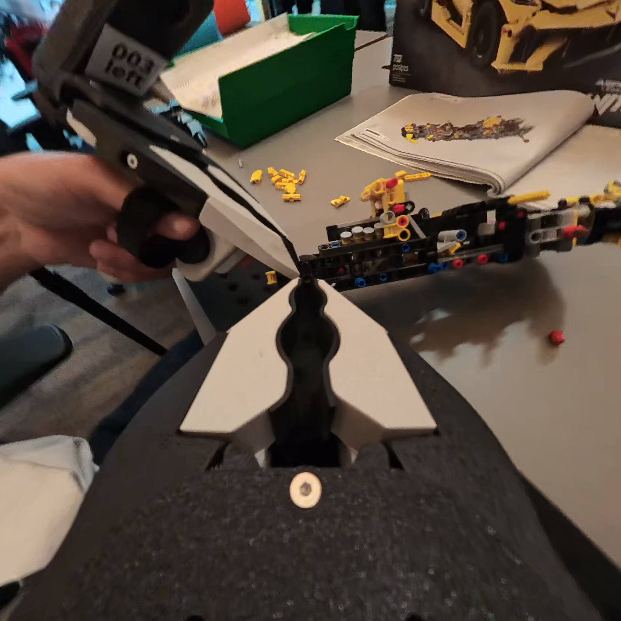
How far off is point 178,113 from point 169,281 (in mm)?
868

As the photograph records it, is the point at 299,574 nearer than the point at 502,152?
Yes

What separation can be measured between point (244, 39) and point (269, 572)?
2.499ft

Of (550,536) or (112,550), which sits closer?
(112,550)

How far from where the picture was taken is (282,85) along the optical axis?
0.429m

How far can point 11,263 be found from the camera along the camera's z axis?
176 mm

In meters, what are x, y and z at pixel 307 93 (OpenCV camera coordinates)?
(-0.005, -0.388, 0.466)

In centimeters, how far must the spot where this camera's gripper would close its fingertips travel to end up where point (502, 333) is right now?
16.6

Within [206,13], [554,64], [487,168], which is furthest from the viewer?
[554,64]

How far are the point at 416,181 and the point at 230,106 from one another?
305 millimetres

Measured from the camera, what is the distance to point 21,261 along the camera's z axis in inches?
6.96

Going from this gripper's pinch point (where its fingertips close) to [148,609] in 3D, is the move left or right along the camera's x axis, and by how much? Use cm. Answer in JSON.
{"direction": "left", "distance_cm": 2.2}

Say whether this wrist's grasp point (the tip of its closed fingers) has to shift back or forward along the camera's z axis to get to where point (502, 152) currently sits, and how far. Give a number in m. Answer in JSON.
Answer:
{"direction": "forward", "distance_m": 0.157}

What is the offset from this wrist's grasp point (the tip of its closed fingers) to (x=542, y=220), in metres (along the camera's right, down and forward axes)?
(0.147, -0.041, 0.011)

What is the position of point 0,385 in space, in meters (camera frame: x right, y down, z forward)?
(-0.326, 0.079, 0.273)

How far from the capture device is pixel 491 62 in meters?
0.380

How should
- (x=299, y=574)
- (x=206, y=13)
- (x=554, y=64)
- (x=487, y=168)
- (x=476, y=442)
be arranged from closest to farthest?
1. (x=299, y=574)
2. (x=476, y=442)
3. (x=206, y=13)
4. (x=487, y=168)
5. (x=554, y=64)

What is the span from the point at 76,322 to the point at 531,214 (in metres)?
1.680

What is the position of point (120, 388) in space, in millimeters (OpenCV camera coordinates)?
(-745, 306, 1020)

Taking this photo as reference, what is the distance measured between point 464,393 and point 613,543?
93 millimetres

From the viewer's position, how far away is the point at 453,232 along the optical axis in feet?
0.542

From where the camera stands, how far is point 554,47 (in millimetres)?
328

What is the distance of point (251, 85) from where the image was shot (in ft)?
1.311

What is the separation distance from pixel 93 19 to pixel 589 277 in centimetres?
37.6

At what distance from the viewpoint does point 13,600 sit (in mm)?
108

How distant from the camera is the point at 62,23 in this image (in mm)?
136

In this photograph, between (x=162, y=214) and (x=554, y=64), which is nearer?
(x=162, y=214)
